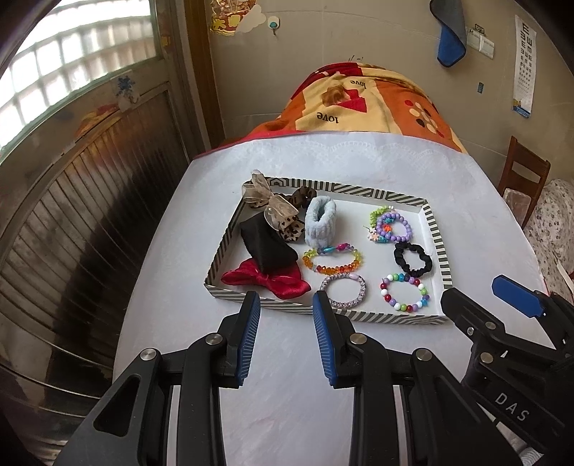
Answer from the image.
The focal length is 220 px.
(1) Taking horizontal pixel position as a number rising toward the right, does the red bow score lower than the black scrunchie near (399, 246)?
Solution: yes
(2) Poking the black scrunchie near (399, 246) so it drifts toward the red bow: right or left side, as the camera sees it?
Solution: right
